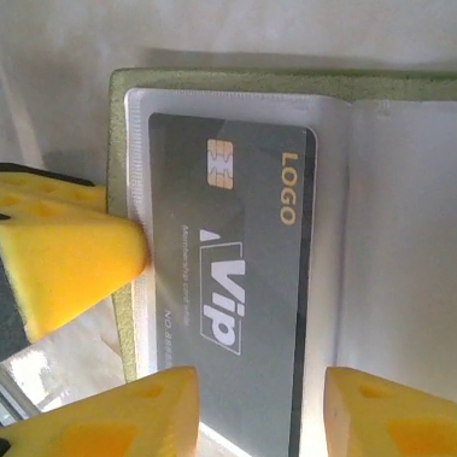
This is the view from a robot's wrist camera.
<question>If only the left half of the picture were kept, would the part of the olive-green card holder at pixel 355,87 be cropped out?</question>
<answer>yes</answer>
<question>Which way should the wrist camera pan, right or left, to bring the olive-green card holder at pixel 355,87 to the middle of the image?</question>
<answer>right</answer>
